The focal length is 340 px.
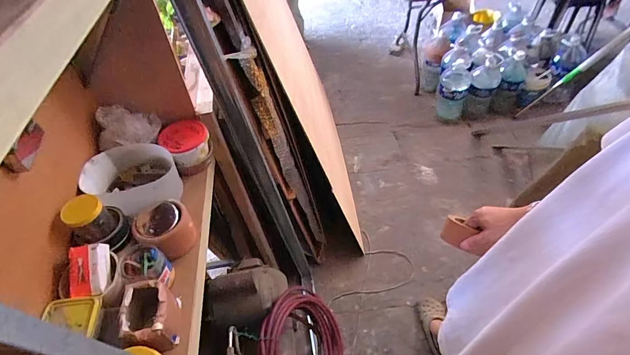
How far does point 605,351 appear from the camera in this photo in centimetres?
23.0

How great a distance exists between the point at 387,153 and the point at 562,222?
169.9 cm

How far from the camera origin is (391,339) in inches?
52.14

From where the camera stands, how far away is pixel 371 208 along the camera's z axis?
67.80 inches

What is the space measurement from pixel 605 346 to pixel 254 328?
921 millimetres

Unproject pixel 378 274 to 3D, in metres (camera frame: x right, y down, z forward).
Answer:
(0.281, 0.426, 1.501)

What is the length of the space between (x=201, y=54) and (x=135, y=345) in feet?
1.731

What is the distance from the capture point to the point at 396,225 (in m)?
1.640

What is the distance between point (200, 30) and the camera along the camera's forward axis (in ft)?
2.161

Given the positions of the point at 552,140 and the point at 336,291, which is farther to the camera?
the point at 552,140

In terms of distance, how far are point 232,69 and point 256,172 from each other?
33.6 cm

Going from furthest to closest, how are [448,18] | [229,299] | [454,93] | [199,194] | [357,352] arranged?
[448,18] > [454,93] > [357,352] > [229,299] > [199,194]

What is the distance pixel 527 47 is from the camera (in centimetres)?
212.7

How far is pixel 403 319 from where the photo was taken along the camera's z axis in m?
1.372

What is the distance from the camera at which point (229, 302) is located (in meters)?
0.974

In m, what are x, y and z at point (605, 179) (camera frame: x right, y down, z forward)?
(0.253, 0.002, 0.297)

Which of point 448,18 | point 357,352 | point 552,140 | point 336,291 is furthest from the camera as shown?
point 448,18

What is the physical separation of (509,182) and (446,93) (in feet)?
2.020

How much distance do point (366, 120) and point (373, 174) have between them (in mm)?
487

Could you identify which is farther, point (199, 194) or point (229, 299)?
point (229, 299)

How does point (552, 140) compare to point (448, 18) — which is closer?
point (552, 140)

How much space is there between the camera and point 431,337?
1309mm

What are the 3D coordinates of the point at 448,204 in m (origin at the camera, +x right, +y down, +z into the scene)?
(0.686, 0.140, 1.755)
